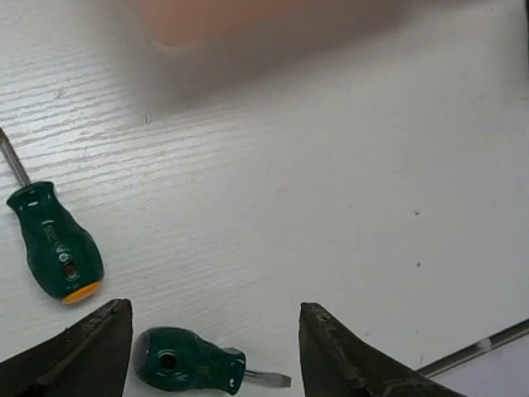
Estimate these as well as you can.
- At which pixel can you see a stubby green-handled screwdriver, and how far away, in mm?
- (x=188, y=363), 256 mm
